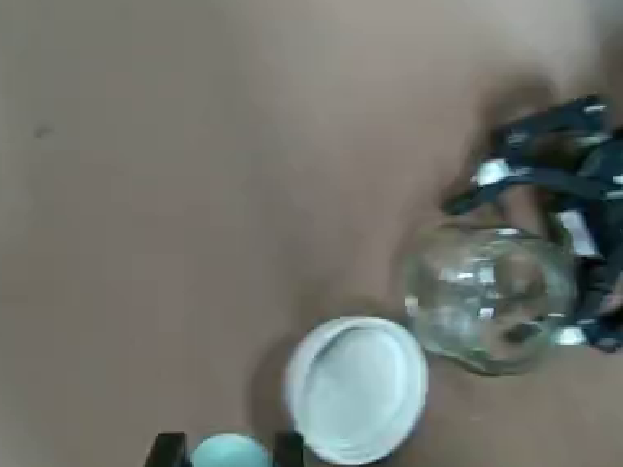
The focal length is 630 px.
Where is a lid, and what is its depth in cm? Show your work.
Location: (357, 371)
Edges: (356, 318), (356, 464)
Size in the image = 464 - 318 = 146 px
True size ≈ 8.4 cm
Depth = focal length * true size / size in the image = 630 * 8.4 / 146 = 36.2 cm
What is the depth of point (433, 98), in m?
0.378
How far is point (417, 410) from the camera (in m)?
0.366
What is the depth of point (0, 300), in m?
0.294
